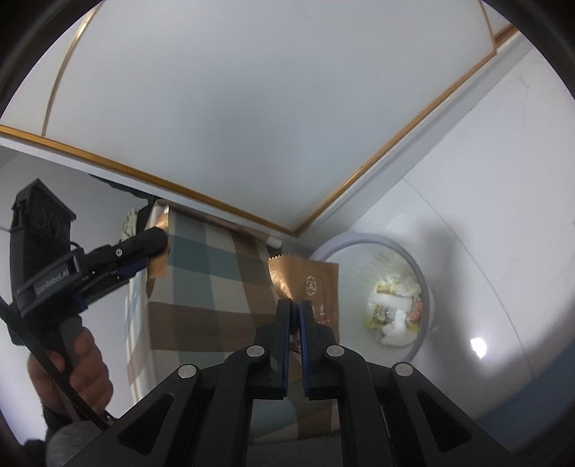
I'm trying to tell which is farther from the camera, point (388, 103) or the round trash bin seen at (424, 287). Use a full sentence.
Of point (388, 103) and the round trash bin seen at (424, 287), the more remote from the camera is point (388, 103).
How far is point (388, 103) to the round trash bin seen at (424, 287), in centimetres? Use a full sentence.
The direct distance between point (388, 103) and the round trash bin seen at (424, 287) works out to 30 cm.
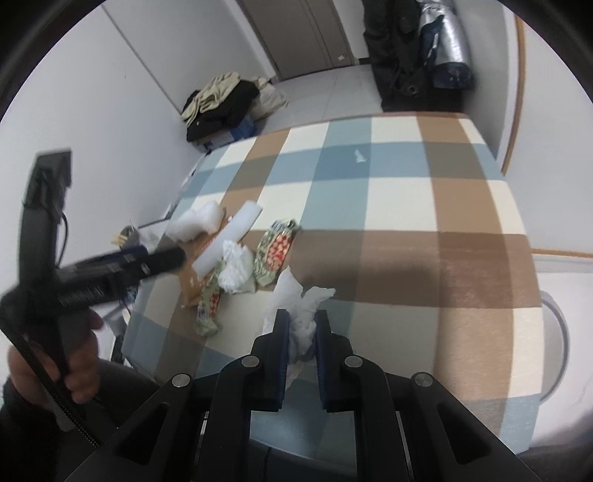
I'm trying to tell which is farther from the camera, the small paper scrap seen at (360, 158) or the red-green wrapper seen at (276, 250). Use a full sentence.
Of the small paper scrap seen at (360, 158) and the red-green wrapper seen at (276, 250), the more remote from the camera is the small paper scrap.
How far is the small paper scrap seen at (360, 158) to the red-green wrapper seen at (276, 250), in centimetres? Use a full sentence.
The direct distance between the small paper scrap seen at (360, 158) and the red-green wrapper seen at (276, 250) works out to 14 cm.
